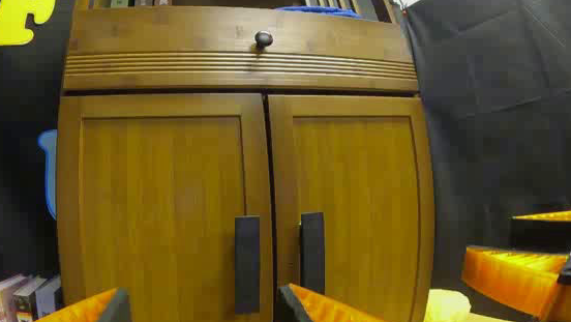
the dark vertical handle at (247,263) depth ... 383 millimeters
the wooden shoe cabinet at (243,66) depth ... 437 millimeters
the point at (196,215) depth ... 403 millimeters
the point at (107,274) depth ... 353 millimeters
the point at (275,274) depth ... 432 millimeters
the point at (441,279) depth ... 1051 millimeters
